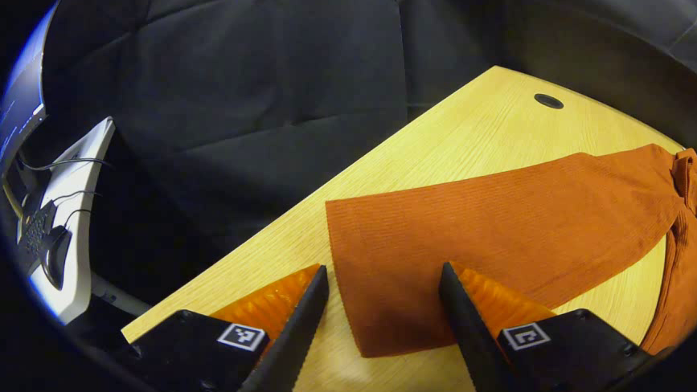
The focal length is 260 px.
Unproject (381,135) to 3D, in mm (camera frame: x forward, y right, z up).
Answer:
(641, 83, 177)

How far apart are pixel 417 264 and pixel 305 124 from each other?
50.0cm

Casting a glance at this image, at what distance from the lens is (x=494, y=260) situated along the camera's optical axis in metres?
0.153

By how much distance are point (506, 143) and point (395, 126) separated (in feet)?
1.375

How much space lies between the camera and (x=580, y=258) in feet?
0.434

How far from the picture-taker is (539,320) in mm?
72

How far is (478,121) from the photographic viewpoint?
275mm

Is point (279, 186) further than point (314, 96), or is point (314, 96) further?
point (279, 186)

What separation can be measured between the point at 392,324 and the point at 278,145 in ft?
1.800

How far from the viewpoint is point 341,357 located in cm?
12.2

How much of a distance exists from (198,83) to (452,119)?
511 millimetres

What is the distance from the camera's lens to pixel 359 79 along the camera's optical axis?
52.6cm

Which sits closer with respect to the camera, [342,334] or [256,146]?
[342,334]

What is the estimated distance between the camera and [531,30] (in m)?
0.309

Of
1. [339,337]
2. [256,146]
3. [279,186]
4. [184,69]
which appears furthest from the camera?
[279,186]

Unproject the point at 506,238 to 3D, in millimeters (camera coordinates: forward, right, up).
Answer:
(163, 114, -39)

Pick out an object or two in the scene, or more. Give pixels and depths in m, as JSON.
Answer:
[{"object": "orange sleeve", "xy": [489, 237], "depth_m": 0.166}, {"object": "light wooden table", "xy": [457, 134], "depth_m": 0.260}]

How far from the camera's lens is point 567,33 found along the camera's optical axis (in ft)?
0.830
